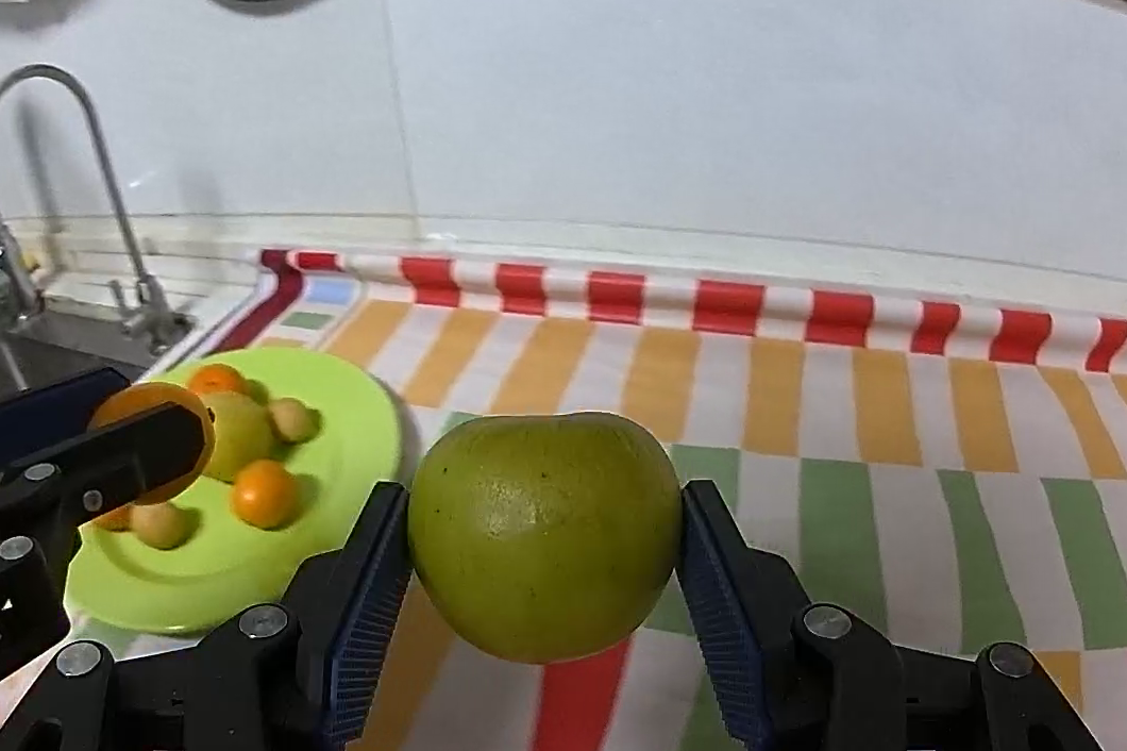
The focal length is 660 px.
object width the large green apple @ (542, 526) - 4.5 centimeters
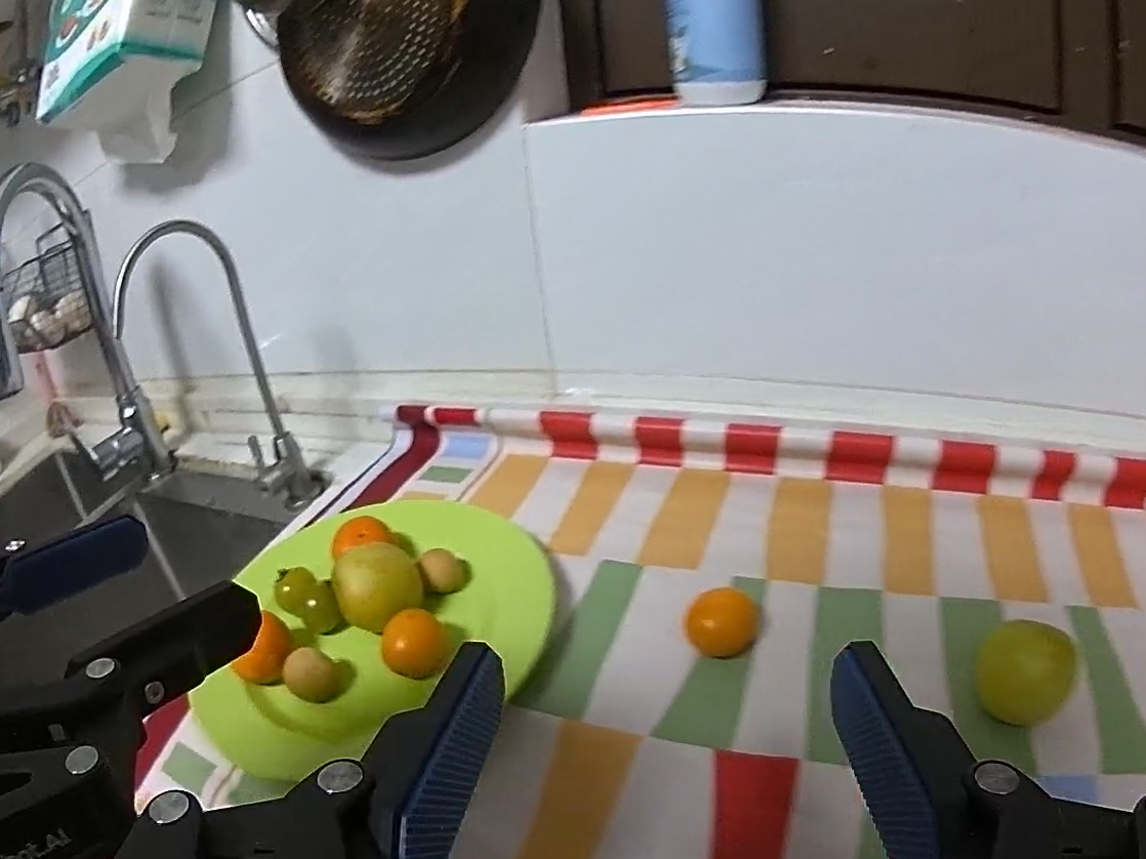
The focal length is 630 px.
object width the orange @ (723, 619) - 3.6 centimeters
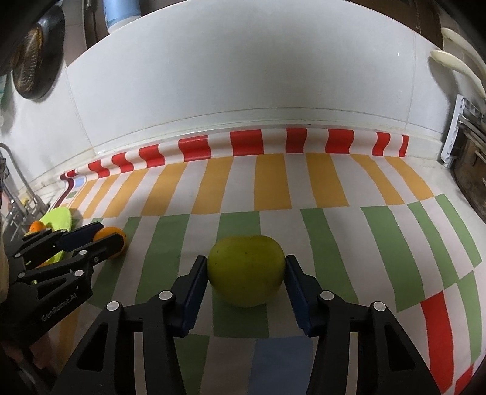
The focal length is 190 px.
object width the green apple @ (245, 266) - 4.4 centimeters
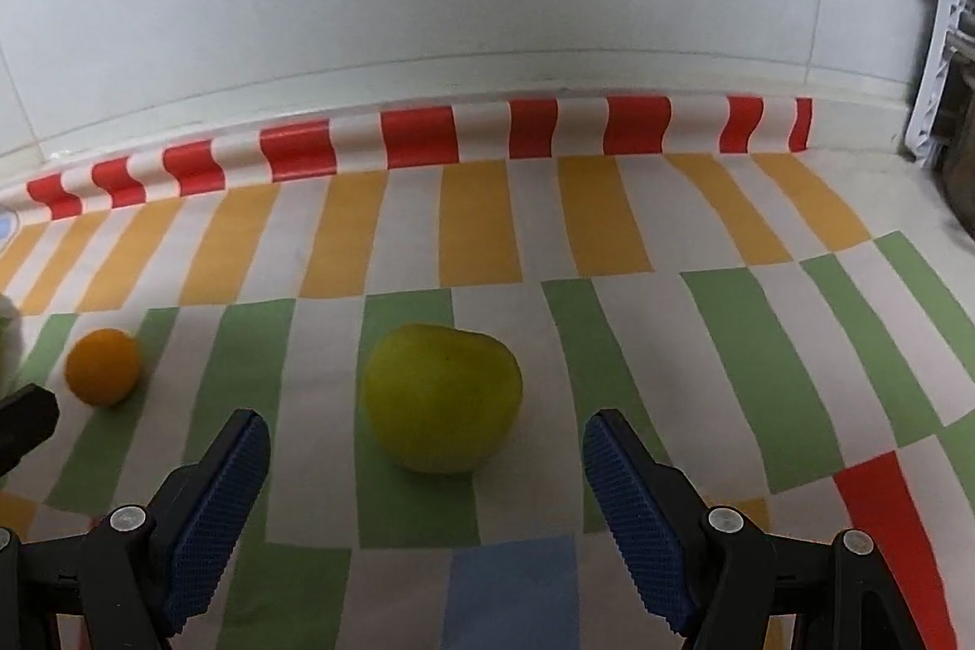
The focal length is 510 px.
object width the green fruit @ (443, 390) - 4.8 centimeters
